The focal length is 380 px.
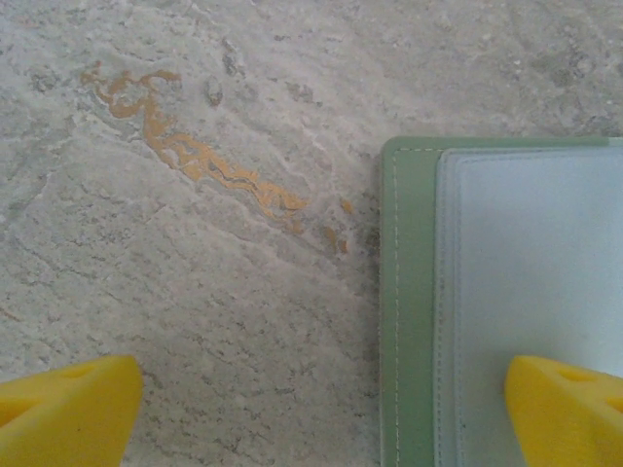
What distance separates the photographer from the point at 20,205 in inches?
4.13

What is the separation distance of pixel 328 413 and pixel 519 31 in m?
0.12

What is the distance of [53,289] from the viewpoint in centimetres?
10.5

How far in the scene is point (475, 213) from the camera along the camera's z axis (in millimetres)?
95

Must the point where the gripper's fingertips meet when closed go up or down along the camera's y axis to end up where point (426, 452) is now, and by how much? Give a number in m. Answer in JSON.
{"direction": "down", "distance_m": 0.022}

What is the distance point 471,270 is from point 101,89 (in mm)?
110

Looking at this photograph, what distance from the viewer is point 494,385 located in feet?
0.32

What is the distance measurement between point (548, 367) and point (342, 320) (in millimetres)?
48

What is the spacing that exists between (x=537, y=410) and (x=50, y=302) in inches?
4.90

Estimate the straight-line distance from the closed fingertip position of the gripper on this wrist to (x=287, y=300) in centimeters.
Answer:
2.2

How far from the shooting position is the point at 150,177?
0.341 feet

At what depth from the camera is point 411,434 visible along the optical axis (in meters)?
0.10

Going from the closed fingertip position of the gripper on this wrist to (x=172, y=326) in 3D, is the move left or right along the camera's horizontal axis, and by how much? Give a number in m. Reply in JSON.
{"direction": "left", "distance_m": 0.040}

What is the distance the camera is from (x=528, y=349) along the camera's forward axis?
95mm

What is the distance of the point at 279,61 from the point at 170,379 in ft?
0.30

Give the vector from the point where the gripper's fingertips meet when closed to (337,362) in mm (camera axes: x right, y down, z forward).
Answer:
(4, -1, 10)

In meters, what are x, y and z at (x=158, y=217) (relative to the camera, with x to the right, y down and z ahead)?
(-0.043, -0.005, 0.104)

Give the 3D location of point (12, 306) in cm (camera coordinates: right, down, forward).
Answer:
(-8.5, 2.0, 10.5)

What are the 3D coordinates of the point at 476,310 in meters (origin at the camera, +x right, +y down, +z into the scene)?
(0.040, 0.019, 0.096)

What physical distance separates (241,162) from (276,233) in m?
0.02

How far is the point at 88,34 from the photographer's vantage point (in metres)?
0.10

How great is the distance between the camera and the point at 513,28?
101 millimetres
